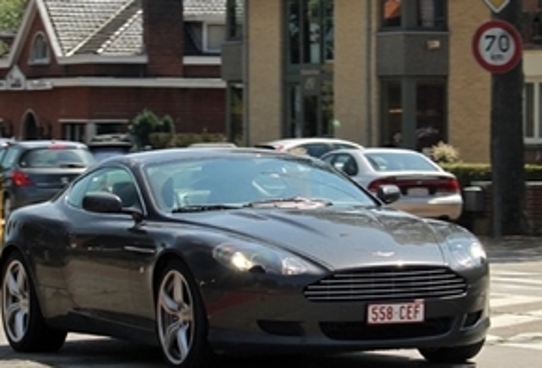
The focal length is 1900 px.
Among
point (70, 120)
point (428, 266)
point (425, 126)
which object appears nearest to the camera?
point (428, 266)

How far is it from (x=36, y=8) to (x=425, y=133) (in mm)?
28628

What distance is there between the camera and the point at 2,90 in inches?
2987

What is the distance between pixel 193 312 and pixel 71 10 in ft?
215

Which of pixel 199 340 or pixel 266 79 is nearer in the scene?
pixel 199 340

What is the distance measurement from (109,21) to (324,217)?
6459 centimetres

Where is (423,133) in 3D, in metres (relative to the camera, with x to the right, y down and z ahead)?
(4.14, -1.37, 51.54)

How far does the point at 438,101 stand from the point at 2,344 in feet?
125

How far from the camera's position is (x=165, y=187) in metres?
13.1

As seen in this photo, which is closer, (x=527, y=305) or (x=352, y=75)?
(x=527, y=305)

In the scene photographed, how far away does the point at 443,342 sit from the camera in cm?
1188

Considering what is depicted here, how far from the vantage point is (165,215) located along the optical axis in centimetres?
1273

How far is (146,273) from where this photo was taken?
491 inches

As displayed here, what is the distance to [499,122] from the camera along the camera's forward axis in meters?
30.1

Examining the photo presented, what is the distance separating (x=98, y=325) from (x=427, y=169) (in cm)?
1602

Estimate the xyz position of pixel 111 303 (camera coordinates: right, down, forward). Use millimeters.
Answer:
(-1097, 821, 13024)

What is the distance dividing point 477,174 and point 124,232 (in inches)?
965

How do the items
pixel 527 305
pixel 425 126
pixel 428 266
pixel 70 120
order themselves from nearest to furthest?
1. pixel 428 266
2. pixel 527 305
3. pixel 425 126
4. pixel 70 120

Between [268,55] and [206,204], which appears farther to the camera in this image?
[268,55]

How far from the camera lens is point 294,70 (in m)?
55.6

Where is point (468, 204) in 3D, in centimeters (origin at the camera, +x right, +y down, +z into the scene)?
(323, 34, 3103)

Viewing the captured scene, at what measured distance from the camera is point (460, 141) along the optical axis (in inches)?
2048

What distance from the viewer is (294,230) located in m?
12.0
